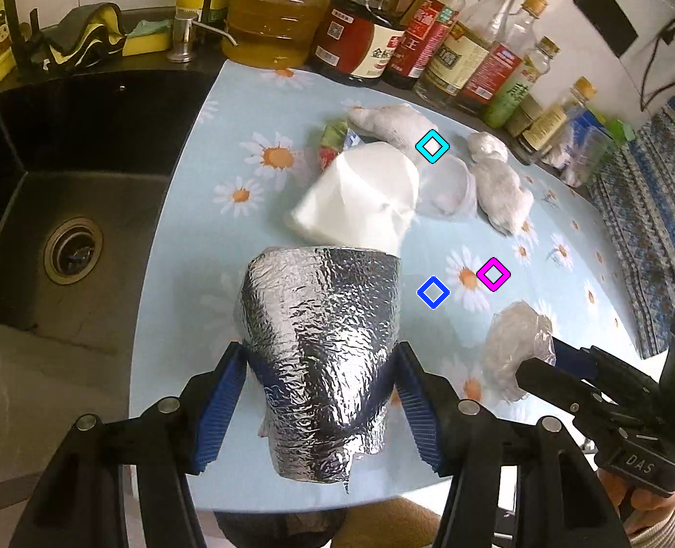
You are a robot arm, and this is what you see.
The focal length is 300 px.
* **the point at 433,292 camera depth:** 0.233 m.
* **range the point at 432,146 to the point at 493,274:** 0.139 m.
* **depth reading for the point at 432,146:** 0.263 m.
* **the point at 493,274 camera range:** 0.268 m.
